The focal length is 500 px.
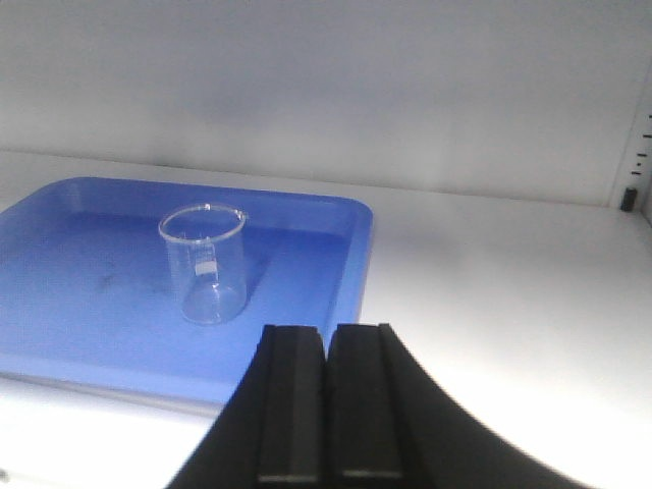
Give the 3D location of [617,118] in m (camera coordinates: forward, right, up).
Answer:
(0.513, 0.294, 0.112)

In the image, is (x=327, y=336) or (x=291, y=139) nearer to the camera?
(x=327, y=336)

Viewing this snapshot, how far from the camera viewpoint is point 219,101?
592 millimetres

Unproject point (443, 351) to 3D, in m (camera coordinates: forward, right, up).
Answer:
(0.352, 0.081, -0.086)

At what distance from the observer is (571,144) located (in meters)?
0.53

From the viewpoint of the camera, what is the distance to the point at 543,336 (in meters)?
0.36

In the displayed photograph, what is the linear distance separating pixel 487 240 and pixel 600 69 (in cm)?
20.3

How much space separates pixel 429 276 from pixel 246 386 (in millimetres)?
357

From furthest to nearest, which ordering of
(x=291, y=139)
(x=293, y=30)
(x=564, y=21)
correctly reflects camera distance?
1. (x=291, y=139)
2. (x=293, y=30)
3. (x=564, y=21)

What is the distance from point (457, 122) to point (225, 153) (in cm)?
27.8

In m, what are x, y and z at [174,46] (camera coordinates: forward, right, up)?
(0.573, -0.172, 0.207)

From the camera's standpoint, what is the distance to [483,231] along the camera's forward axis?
50.2 cm

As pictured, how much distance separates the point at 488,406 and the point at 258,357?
0.826 ft

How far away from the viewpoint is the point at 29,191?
579 mm

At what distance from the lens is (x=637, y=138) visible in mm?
514

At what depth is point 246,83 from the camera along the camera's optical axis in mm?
576

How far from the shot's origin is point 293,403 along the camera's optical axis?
8.7 centimetres

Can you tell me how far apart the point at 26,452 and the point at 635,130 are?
575mm

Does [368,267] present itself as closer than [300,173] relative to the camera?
Yes

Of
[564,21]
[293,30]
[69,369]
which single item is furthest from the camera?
[293,30]

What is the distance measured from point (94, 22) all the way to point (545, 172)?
1.755 feet

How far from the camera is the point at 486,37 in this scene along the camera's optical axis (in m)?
0.51

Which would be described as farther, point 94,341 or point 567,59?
point 567,59
